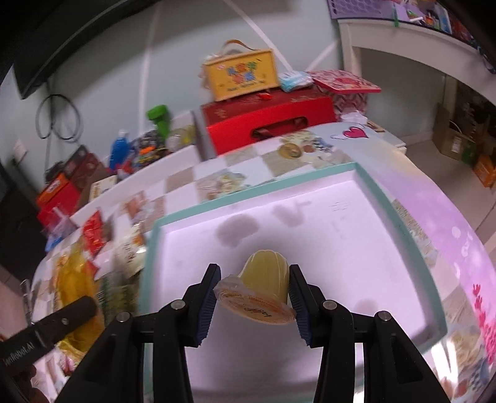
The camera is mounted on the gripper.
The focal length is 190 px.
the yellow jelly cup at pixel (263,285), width Just about 0.041 meters.
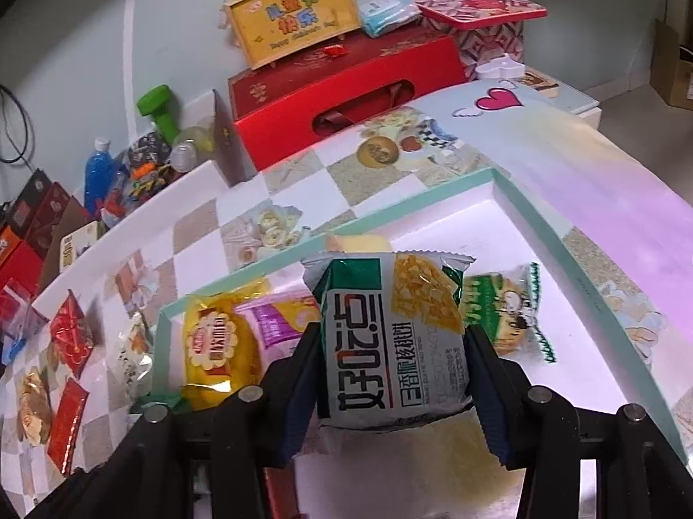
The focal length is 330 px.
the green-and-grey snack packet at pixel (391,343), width Just about 0.046 meters.
